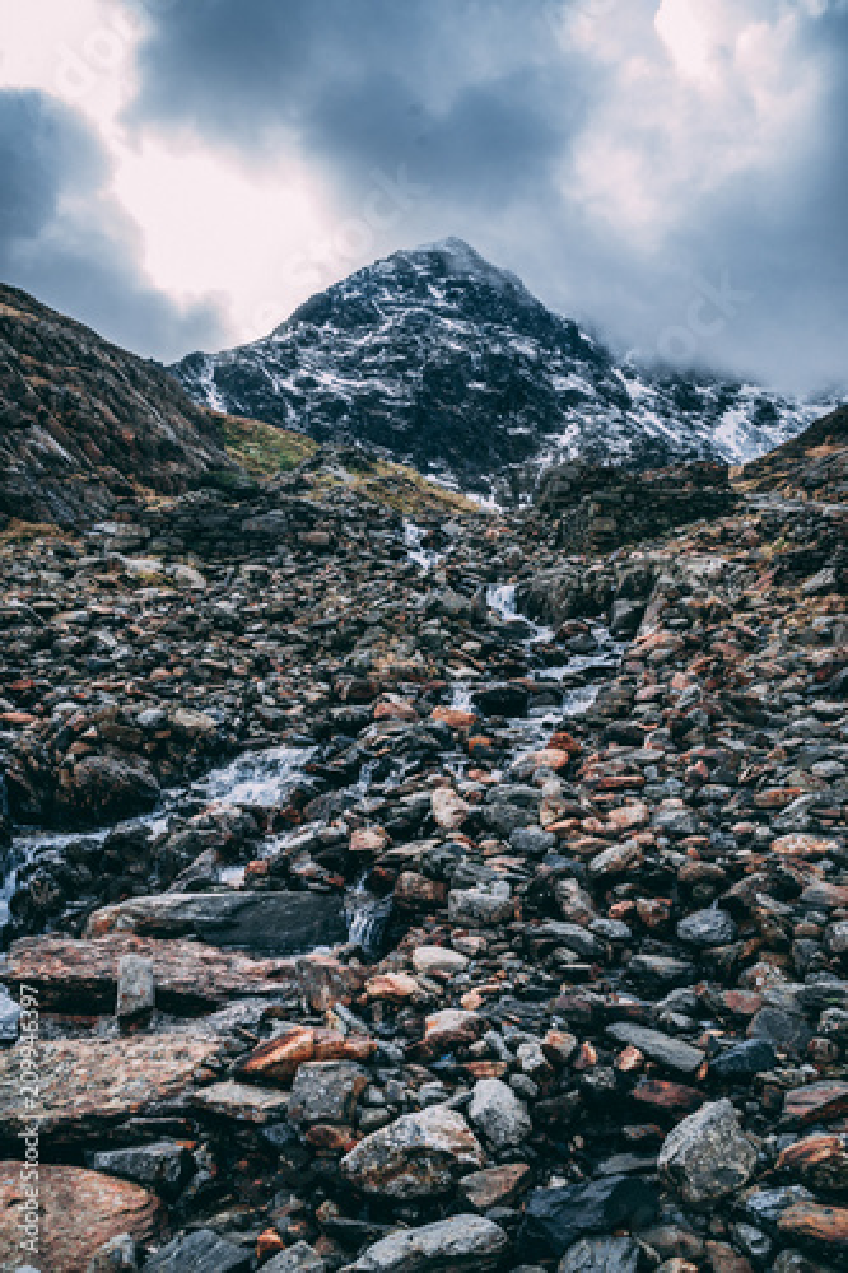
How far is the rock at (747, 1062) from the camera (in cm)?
334.4
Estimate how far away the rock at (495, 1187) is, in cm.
280.2
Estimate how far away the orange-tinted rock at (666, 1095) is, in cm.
321.9
